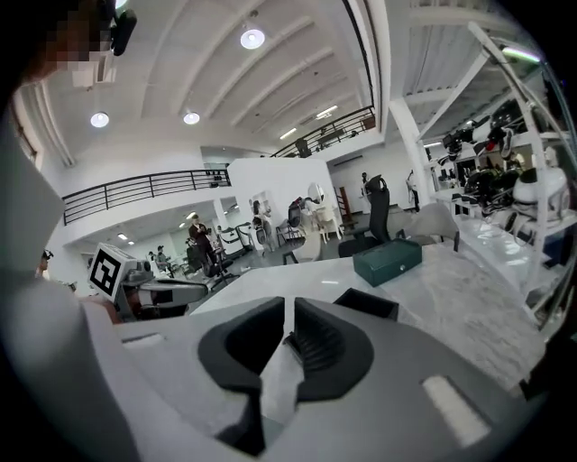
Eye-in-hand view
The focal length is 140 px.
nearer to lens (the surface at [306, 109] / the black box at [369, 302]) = black box at [369, 302]
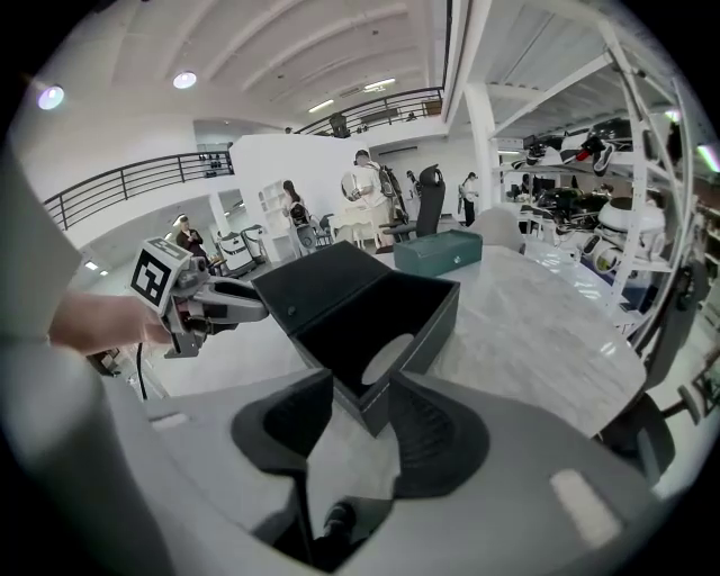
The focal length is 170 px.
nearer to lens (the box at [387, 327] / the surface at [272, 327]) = box at [387, 327]
